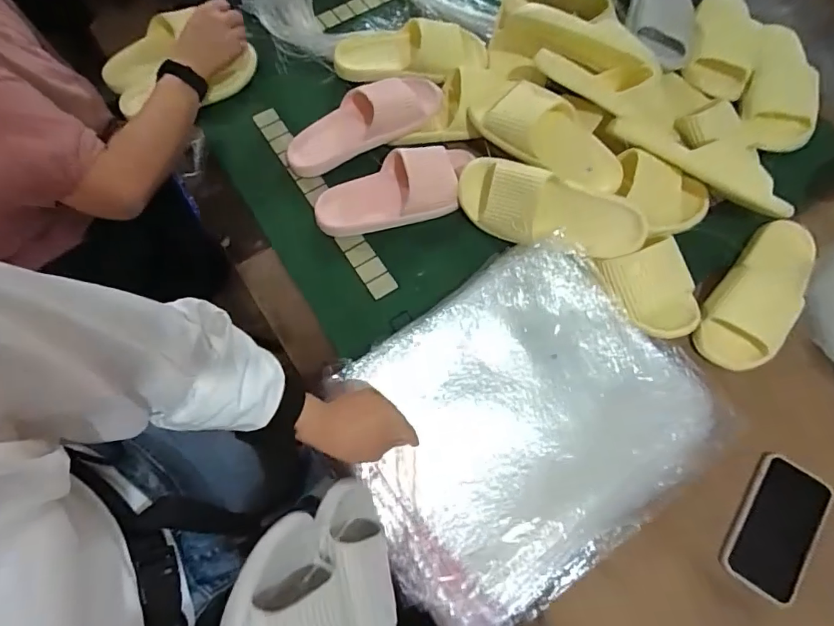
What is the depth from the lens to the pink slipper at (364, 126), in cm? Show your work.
Edge pixels: (287, 159), (440, 88)
Actual size across the line of sight ≈ 26.9 cm
Size in the image = sqrt((440 - 287)^2 + (159 - 88)^2) = 169 px
Focal length ≈ 480 px
Depth = focal length * actual size / size in the image = 480 * 26.9 / 169 = 76.4 cm
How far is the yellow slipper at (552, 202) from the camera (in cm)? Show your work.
Edge pixels: (458, 186), (647, 238)
Actual size across the line of sight ≈ 27.7 cm
Size in the image = sqrt((647 - 458)^2 + (238 - 186)^2) = 196 px
Depth = focal length * actual size / size in the image = 480 * 27.7 / 196 = 67.8 cm
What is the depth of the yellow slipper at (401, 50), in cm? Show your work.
Edge pixels: (334, 49), (486, 51)
Actual size across the line of sight ≈ 25.4 cm
Size in the image = sqrt((486 - 334)^2 + (51 - 49)^2) = 152 px
Depth = focal length * actual size / size in the image = 480 * 25.4 / 152 = 80.2 cm
